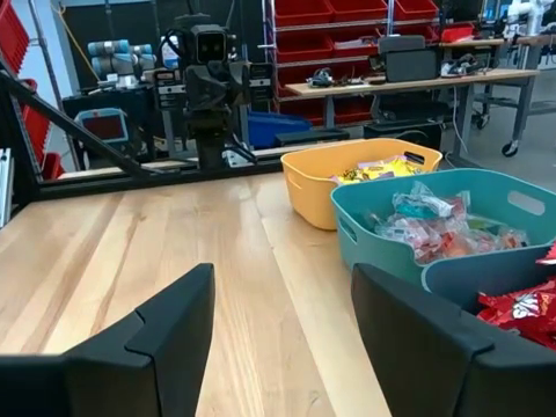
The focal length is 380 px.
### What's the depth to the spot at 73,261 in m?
0.47

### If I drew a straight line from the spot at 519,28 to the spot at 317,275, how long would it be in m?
3.46

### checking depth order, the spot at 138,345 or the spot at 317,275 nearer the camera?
spot at 138,345

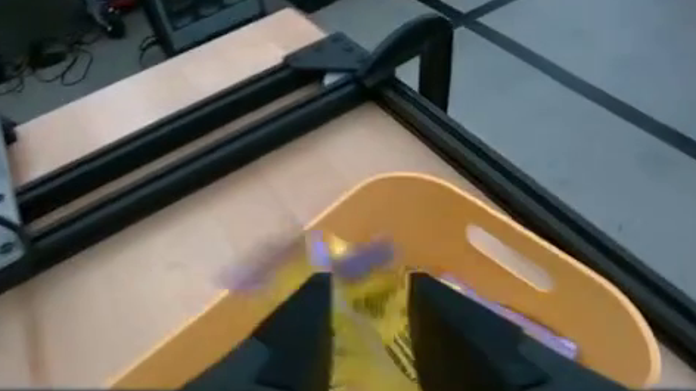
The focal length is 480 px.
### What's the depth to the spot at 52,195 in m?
0.34

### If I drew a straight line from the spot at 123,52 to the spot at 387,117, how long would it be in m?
2.13

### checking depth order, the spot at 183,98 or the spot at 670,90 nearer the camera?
spot at 183,98

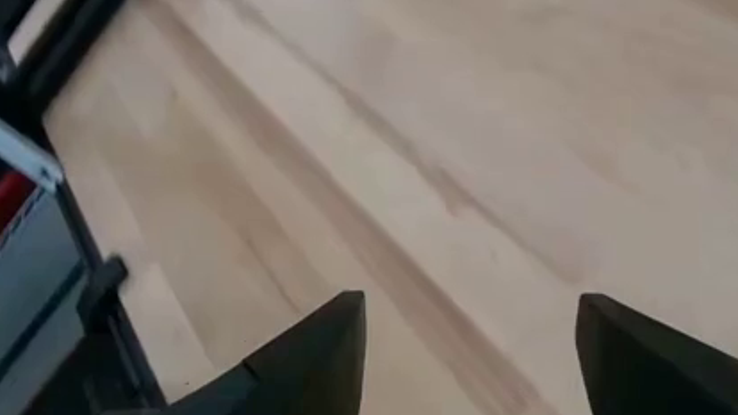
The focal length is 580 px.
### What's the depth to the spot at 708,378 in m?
0.07

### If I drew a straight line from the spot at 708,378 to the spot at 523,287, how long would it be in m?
0.21

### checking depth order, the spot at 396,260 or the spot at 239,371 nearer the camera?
spot at 239,371

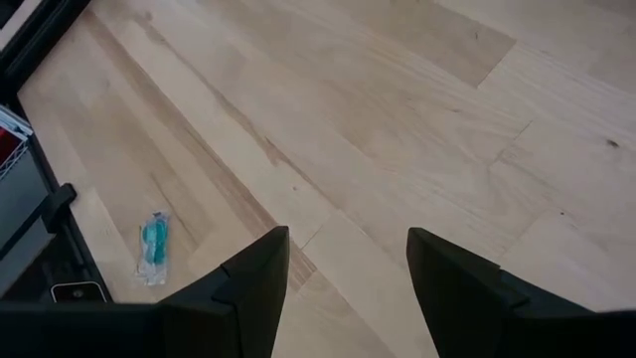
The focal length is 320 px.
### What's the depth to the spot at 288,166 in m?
0.29

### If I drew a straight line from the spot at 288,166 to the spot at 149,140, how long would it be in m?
0.19

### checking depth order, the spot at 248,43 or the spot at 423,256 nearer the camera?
spot at 423,256

